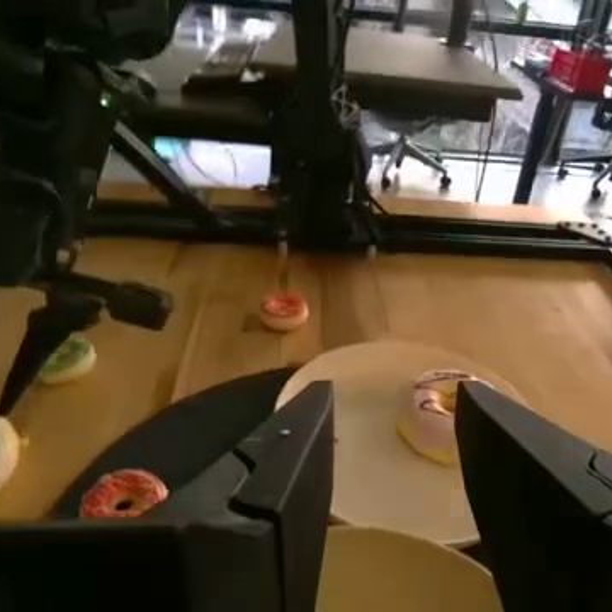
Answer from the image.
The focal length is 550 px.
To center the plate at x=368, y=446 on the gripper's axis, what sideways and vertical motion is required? Right by 0.1 cm; down by 18.2 cm.
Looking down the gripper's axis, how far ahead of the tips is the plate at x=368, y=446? 24.7 cm.
